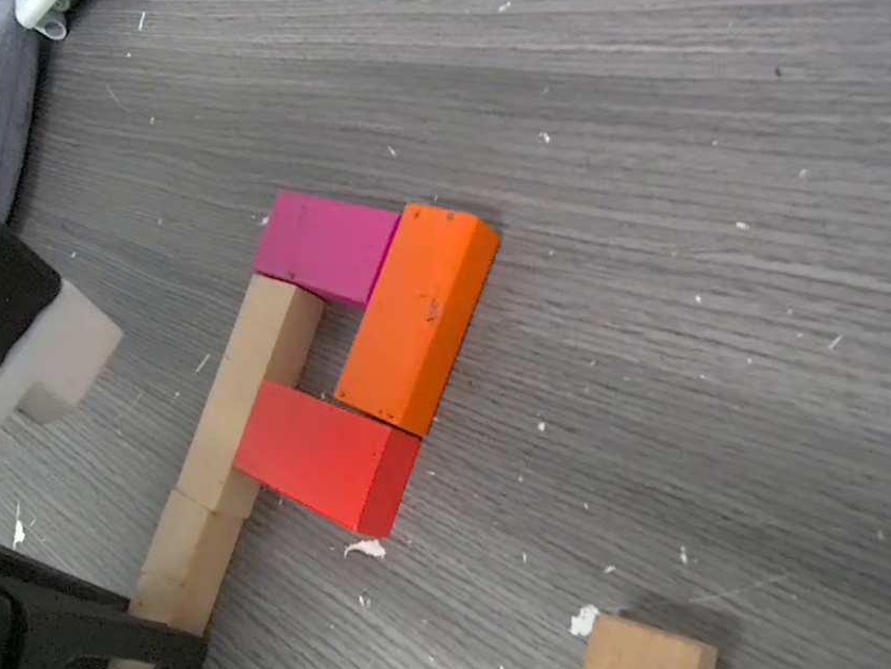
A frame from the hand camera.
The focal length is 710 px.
> Give the true size of the orange block at column 444, row 244 along its longest axis. Reply in plain English.
0.059 metres or so.
> how wide the orange block at column 444, row 244 is? Reply in plain English.
Roughly 0.031 metres.
> Determine the distance from the red block at column 330, row 457 to the magenta block at column 323, row 248. Reply in plain English.
Around 0.067 metres, point to point.
